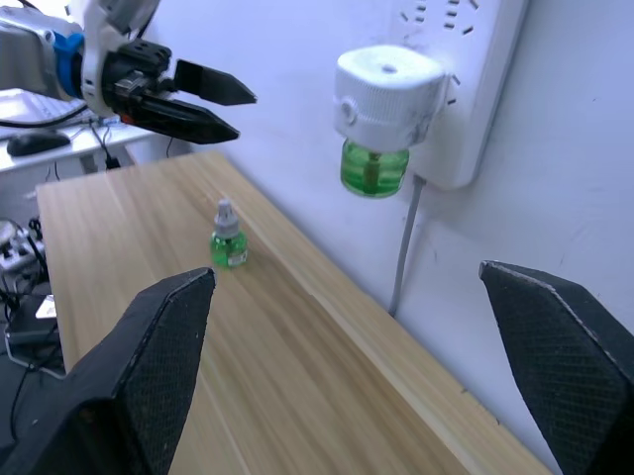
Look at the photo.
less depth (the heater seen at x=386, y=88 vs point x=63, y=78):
the heater seen at x=386, y=88
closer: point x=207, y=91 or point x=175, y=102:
point x=175, y=102
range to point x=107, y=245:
467 millimetres
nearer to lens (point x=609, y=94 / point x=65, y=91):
point x=609, y=94
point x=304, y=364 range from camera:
343 millimetres
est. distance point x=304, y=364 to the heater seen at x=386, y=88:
243 millimetres
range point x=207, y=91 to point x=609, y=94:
291 millimetres
